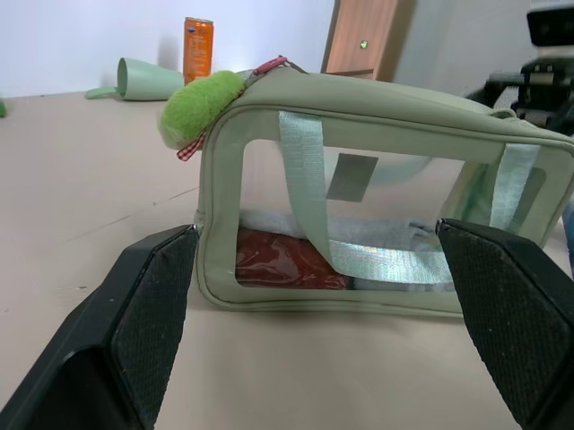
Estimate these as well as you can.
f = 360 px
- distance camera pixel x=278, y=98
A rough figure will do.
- Maybe 19 cm.
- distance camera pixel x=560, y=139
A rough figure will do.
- Maybe 22 cm.
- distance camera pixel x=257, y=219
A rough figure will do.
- Maybe 25 cm.
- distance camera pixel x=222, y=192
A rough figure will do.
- Maybe 21 cm.
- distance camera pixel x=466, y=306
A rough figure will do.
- Maybe 9 cm.
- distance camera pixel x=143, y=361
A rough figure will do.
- Maybe 7 cm.
